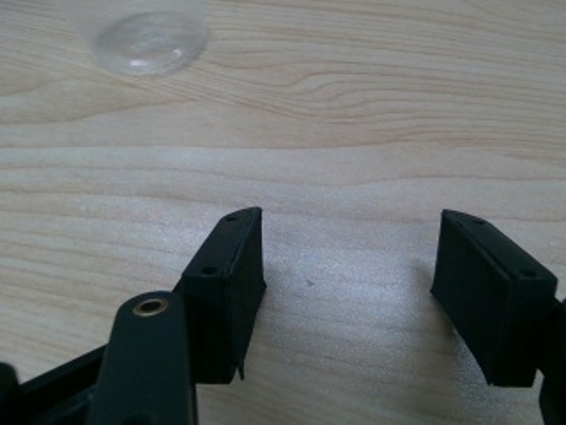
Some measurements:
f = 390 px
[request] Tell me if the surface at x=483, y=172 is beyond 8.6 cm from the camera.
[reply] Yes.
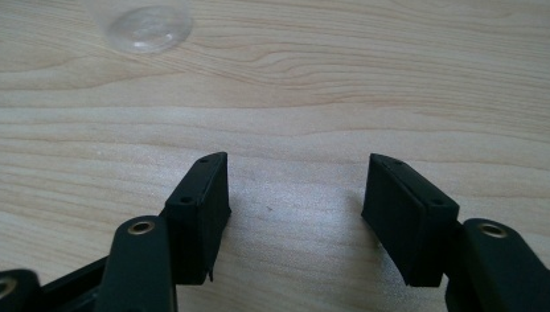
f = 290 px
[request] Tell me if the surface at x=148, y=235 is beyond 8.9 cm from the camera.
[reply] No.
